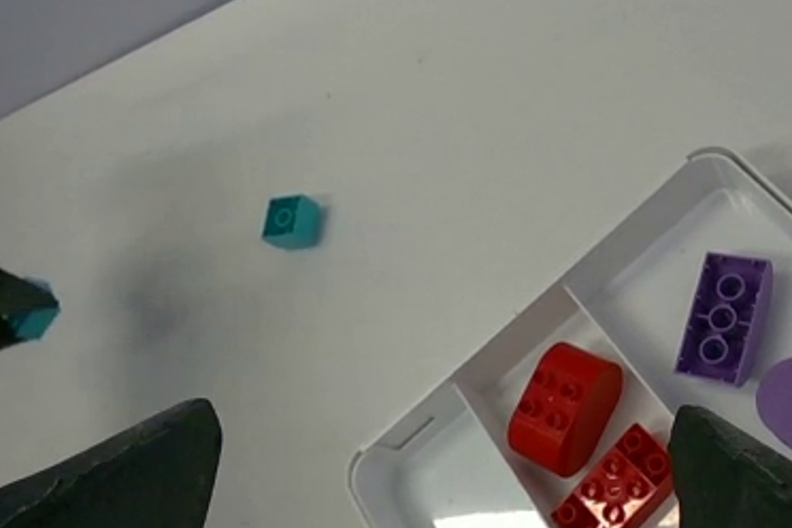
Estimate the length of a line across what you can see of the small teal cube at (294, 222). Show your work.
True size ≈ 3.8 cm
Endpoints: (265, 222), (320, 222)
Apparent size = 320 - 265 = 55 px
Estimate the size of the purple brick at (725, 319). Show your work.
True size ≈ 6.0 cm
Endpoints: (711, 378), (741, 258)
Apparent size = √((741 - 711)² + (378 - 258)²) = 124 px
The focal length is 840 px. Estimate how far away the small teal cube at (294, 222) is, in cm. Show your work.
Depth = focal length · true size / apparent size = 840 · 3.8 / 55 = 58.0 cm
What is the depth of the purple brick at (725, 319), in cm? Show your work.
Depth = focal length · true size / apparent size = 840 · 6.0 / 124 = 40.6 cm
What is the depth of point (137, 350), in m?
0.65
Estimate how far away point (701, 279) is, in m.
0.40
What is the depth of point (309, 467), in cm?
52.6
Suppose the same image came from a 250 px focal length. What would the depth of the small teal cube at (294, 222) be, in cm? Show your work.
Depth = focal length · true size / apparent size = 250 · 3.8 / 55 = 17.3 cm
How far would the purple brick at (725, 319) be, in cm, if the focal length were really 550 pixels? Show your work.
Depth = focal length · true size / apparent size = 550 · 6.0 / 124 = 26.6 cm
